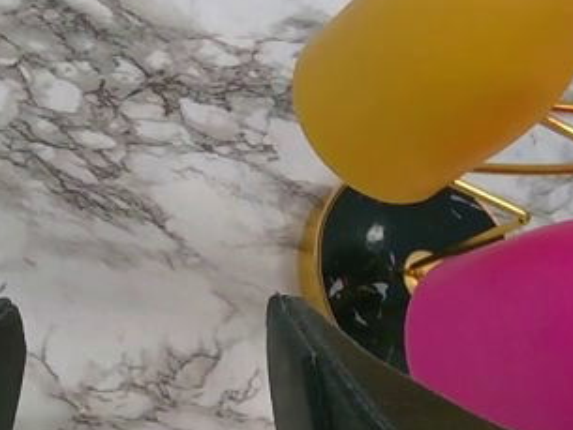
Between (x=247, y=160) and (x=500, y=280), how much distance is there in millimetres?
224

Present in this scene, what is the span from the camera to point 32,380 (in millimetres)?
341

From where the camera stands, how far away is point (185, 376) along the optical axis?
38.0 centimetres

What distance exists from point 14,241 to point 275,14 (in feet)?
0.797

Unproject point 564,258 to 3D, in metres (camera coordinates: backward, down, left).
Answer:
(-0.238, 0.013, -0.083)

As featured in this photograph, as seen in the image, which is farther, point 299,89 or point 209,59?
point 209,59

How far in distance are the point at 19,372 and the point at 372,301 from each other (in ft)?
1.018

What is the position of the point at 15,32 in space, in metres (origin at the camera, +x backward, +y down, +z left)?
(-0.402, -0.104, 0.154)

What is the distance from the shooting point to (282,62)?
488 mm

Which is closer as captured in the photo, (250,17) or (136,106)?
(136,106)

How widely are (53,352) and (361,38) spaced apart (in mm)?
210

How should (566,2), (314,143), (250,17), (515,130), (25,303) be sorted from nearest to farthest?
1. (566,2)
2. (515,130)
3. (314,143)
4. (25,303)
5. (250,17)

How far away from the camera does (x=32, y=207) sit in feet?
1.218

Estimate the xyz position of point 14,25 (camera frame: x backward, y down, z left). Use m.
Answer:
(-0.403, -0.109, 0.155)

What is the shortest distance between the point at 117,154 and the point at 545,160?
1.091ft

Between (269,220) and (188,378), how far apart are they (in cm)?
10.8

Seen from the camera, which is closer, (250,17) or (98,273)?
(98,273)

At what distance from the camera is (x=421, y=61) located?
249 millimetres

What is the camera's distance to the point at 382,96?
0.857ft

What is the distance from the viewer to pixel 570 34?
0.239 meters

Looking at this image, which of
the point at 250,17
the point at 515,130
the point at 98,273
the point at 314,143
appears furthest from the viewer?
the point at 250,17

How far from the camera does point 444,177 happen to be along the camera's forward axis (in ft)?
0.942

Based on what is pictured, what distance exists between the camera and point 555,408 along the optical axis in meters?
0.231
